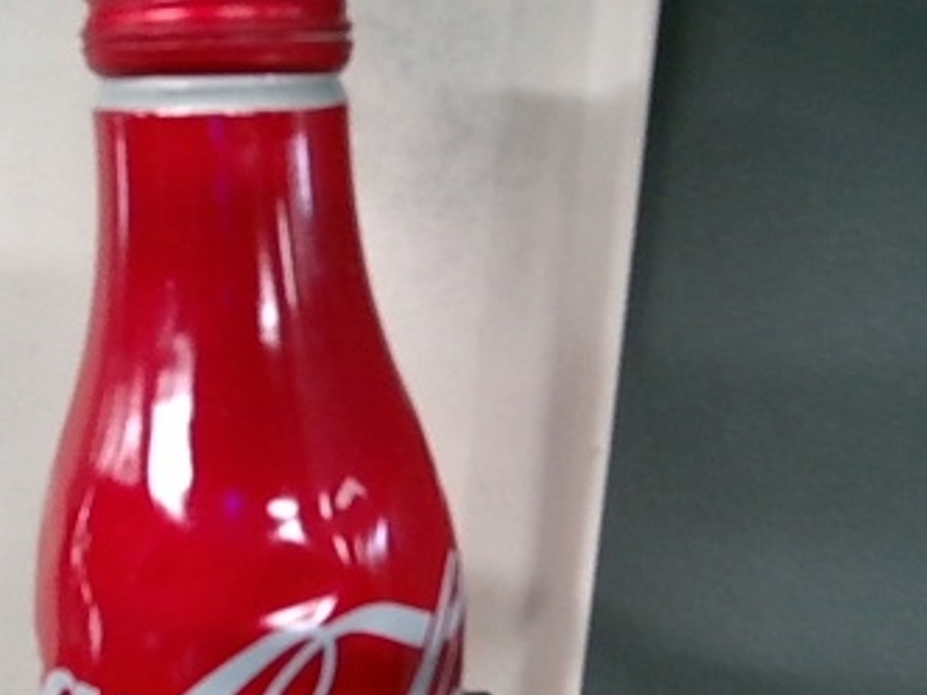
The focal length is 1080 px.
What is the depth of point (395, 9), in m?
0.204
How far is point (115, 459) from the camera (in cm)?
11.8
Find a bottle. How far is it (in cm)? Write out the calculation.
Location: (247, 609)
Edges: (57, 457), (428, 457)
Size in pixels = 428 - 57 = 371 px
Physical size ≈ 4.3 cm
Distance from the camera = focal length × physical size / size in pixels = 1080 × 4.3 / 371 = 12.5 cm
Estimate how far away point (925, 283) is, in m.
0.199
